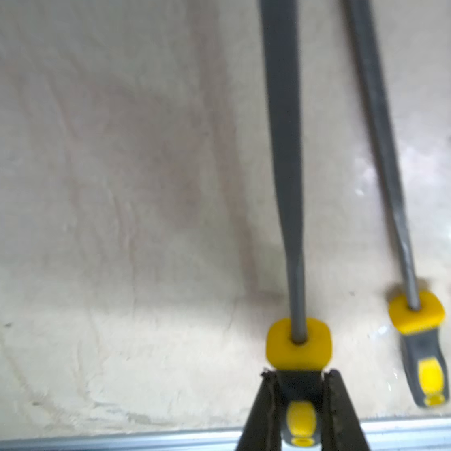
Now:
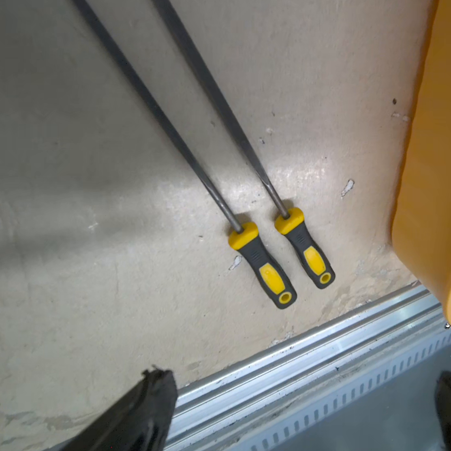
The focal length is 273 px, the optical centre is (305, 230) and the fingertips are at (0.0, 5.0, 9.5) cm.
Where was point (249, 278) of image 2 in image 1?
[388, 352]
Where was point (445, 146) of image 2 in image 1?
out of view
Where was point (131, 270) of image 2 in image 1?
[250, 311]
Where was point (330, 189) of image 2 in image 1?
out of view
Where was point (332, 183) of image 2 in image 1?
out of view
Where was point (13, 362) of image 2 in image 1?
[107, 363]
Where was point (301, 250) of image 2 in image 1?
out of view
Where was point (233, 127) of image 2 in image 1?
out of view
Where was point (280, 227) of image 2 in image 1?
out of view
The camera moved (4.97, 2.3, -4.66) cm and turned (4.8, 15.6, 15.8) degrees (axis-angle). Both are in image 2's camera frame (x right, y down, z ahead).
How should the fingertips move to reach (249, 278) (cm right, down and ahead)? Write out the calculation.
Match in image 1: (388, 352)
Lens distortion: small
Without the rotation = (388, 352) rotated by (-4.8, -15.6, -15.8) degrees = (346, 355)
Shift in x = 346 - 249 = 97 px
Pixels from centre = 346 - 305 = 41 px
Depth = (focal length * move right - pixels from centre * move ahead) / shift = (273 * 4.97 - 41 * (-4.66)) / 97 = (1356.81 - (-191.06)) / 97 = 1547.87 / 97 = 16.0 cm
Right of the camera: about -3.3 cm
Down from the camera: about 2.6 cm
Offset = (right, down, depth) - fingertips = (-3.3, 2.6, 16.0) - (0.0, 5.0, 9.5) = (-3.3, -2.4, 6.5) cm
Would closing now pinch that exact spot? no
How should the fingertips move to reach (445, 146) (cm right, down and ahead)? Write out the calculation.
Match in image 1: out of view, so can't triangulate
Depth by eye: about 13.4 cm
Right of the camera: about 6.9 cm
Down from the camera: about -3.9 cm
Offset = (right, down, depth) - fingertips = (6.9, -3.9, 13.4) - (0.0, 5.0, 9.5) = (6.9, -8.9, 3.9) cm
Would closing now pinch that exact spot? no
